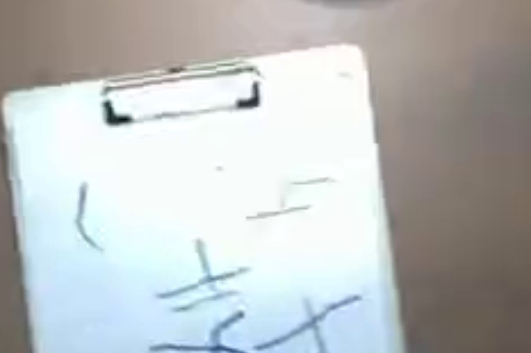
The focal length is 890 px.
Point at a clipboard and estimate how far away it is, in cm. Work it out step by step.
Pixel: (201, 212)
Edges: (32, 347), (395, 297)
Span in pixels = √((395 − 32)² + (347 − 297)²) = 366 px
True span ≈ 22.2 cm
Depth = focal length × true span / span in pixels = 890 × 22.2 / 366 = 54.0 cm
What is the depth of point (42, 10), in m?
0.549
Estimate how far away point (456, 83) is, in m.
0.529
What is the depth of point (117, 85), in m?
0.537
